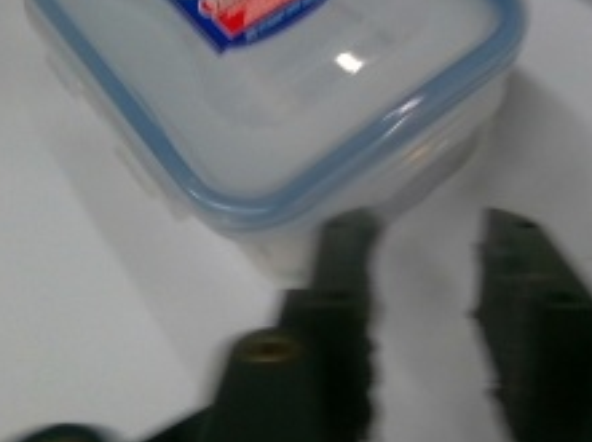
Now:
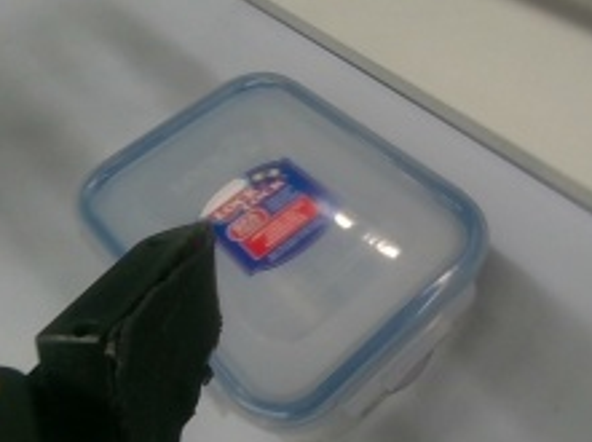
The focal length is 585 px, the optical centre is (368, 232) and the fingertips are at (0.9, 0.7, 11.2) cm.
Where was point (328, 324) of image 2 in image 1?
[309, 112]
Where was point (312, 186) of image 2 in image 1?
out of view
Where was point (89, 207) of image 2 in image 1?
out of view
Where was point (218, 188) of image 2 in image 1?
out of view
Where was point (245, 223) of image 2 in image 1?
out of view
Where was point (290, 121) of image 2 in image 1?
out of view
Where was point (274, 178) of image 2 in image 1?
out of view
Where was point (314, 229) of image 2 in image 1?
[305, 4]
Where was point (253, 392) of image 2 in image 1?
[207, 183]
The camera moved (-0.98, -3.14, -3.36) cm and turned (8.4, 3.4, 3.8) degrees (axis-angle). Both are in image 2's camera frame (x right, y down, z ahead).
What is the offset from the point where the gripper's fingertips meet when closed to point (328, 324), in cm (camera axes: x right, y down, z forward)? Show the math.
In image 1: (309, 112)
Lens distortion: small
Without the rotation = (309, 112) rotated by (-8.4, -3.4, -3.8) degrees = (270, 204)
Disparity in y = 204 - 324 = -120 px
Pixels from centre = 204 - 232 = -28 px
Depth = (focal length * move down - pixels from centre * move ahead) / disparity = (585 * (-3.14) - (-28) * (-3.36)) / (-120) = (-1836.9 - 94.08) / (-120) = -1930.98 / (-120) = 16.1 cm
Right of the camera = (x - centre x) * depth / focal length = (328 - 368) * 16.1 / 585 = -1.1 cm
Down from the camera = (y - centre y) * depth / focal length = (324 - 232) * 16.1 / 585 = 2.5 cm
From the fingertips = (right, down, depth) - fingertips = (-1.1, 2.5, 16.1) - (0.9, 0.7, 11.2) = (-2.0, 1.8, 4.9) cm
Would the fingertips close on that exact spot? no
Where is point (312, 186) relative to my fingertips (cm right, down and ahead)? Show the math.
In image 1: out of view, so can't triangulate
Depth ~ 18.6 cm
Right of the camera = (x - centre x) * depth / focal length = (312 - 368) * 18.6 / 585 = -1.8 cm
Down from the camera = (y - centre y) * depth / focal length = (186 - 232) * 18.6 / 585 = -1.5 cm
From the fingertips = (right, down, depth) - fingertips = (-1.8, -1.5, 18.6) - (0.9, 0.7, 11.2) = (-2.7, -2.2, 7.4) cm
Would the fingertips close on that exact spot? no
